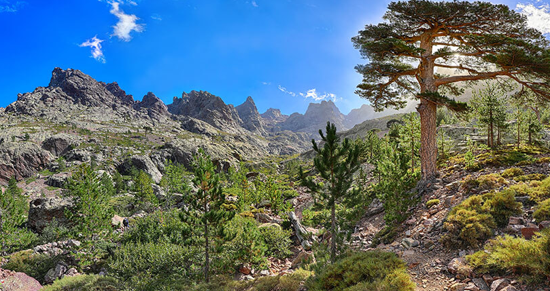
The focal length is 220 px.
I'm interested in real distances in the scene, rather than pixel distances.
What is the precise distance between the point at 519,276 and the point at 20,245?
3485cm

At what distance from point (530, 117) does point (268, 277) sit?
35832 mm

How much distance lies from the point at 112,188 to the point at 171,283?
3503 cm

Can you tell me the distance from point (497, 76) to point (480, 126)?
1683 centimetres

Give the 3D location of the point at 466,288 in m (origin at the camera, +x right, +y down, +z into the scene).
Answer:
(4.80, 3.60, 5.27)

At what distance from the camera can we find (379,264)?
7.12 meters

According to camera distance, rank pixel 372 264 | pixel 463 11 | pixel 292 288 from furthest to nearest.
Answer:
pixel 463 11, pixel 292 288, pixel 372 264

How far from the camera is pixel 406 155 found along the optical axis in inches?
504

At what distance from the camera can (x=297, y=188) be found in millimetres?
41609

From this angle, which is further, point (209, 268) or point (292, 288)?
point (209, 268)

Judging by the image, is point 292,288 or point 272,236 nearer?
point 292,288

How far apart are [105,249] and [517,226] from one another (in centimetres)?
2388

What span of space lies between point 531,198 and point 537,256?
4.80 meters

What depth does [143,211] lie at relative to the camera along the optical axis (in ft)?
105

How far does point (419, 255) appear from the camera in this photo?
776cm

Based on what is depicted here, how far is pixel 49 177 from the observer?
61790mm

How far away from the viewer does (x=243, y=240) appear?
13.4m

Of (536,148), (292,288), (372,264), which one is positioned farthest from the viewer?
(536,148)

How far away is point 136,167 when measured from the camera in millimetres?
69174

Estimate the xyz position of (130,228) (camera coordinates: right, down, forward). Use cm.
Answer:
(-1309, 768, 2047)

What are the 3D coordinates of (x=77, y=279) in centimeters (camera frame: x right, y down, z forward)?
(-1154, 791, 1320)

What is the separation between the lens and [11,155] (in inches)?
2801

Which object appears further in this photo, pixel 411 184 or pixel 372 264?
pixel 411 184
